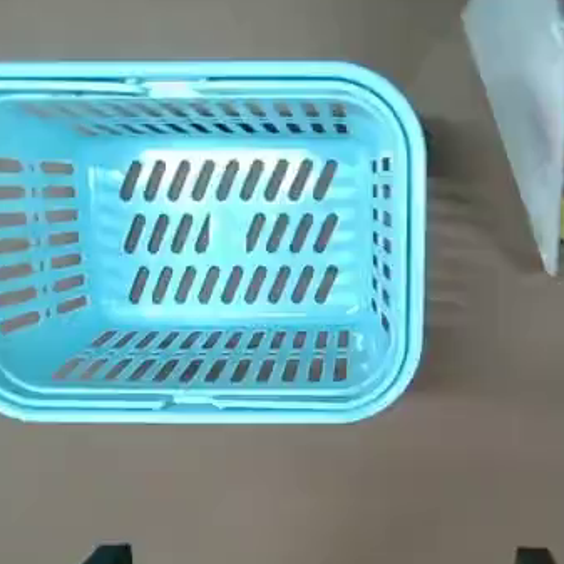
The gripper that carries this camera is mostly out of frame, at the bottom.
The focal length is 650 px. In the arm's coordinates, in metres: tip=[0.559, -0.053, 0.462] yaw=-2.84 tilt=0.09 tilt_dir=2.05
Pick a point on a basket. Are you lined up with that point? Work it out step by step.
Basket: pixel (168, 77)
Spot straight below the gripper: (354, 297)
Gap right in the image ~ -0.111 m
Gap up in the image ~ 0.161 m
Image right, in the arm's axes = (cos(yaw), sin(yaw)) = (cos(-2.84), sin(-2.84)) = (-0.955, -0.297)
Image up, in the arm's axes = (-sin(yaw), cos(yaw)) = (0.297, -0.955)
Move = gap right * image right + gap up * image up = -0.111 * (-0.955, -0.297) + 0.161 * (0.297, -0.955) = (0.154, -0.121) m
Target = tip + move = (0.559, -0.053) + (0.154, -0.121) = (0.713, -0.174) m
Length of the move = sqrt(0.154**2 + (-0.121)**2) = 0.196 m
Lined up (within 0.02 m)? 0.196 >= 0.02, so no
